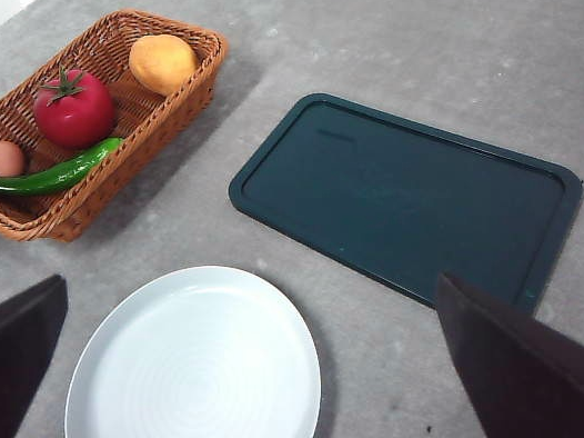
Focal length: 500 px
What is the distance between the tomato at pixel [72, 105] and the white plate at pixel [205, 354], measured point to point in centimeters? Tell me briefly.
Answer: They're about 28.1 cm apart.
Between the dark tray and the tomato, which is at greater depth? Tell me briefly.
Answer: The tomato sits farther back.
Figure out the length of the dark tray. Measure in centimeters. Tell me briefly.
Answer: 26.5 cm, roughly.
